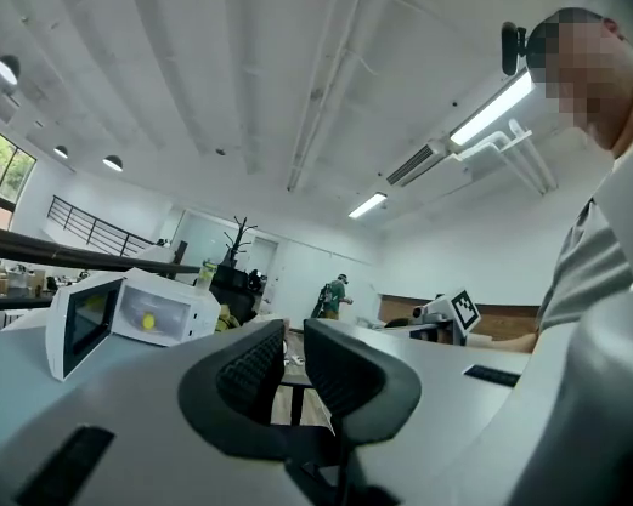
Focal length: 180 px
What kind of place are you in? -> You are indoors in a bright, white-walled room that looks like a workspace or lab.
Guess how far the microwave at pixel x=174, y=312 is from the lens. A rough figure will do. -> Estimated at 0.7 metres.
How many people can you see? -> Two people
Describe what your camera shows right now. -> Beyond the dark gripper jaws, an open white microwave with something yellow inside stands on a pale table, with one person close by on the right and another farther back in a white room.
